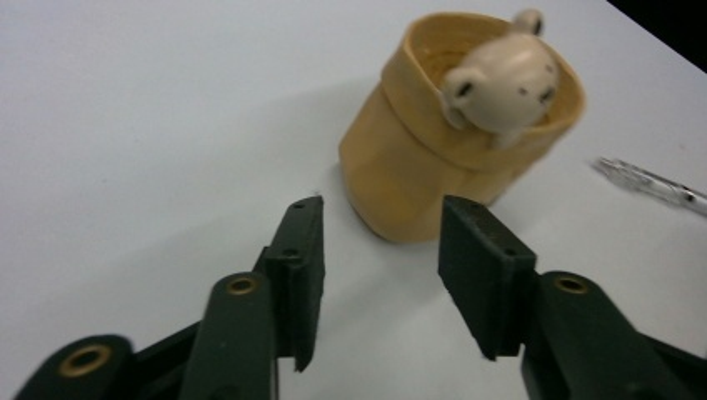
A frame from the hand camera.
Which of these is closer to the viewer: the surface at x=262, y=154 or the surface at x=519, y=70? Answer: the surface at x=519, y=70
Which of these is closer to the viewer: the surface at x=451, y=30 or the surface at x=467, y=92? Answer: the surface at x=467, y=92
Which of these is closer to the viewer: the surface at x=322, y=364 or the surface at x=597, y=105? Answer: the surface at x=322, y=364
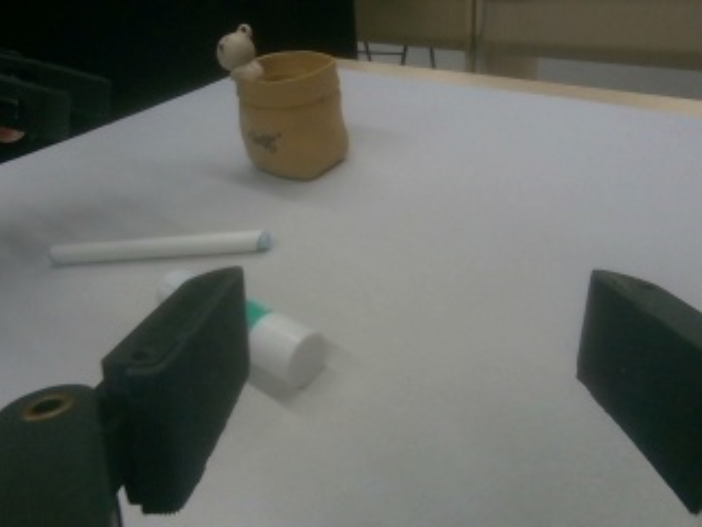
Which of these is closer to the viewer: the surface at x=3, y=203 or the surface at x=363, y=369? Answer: the surface at x=363, y=369
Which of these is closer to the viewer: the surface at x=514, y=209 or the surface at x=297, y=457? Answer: the surface at x=297, y=457
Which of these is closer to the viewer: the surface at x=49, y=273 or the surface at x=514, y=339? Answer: the surface at x=514, y=339
